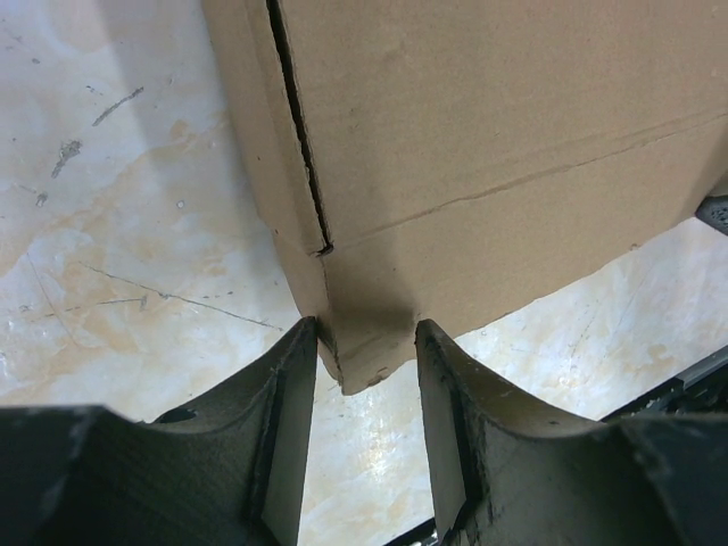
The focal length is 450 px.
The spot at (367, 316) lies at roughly 5.4 inches from the camera.
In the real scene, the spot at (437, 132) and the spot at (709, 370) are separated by 17.8 inches, point to point.
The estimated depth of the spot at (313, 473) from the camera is 9.3 inches.
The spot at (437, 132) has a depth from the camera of 4.8 inches.
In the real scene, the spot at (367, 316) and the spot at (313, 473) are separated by 5.5 inches, point to point.
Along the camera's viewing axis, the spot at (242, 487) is 2.4 inches out.
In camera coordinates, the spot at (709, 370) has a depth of 16.7 inches.
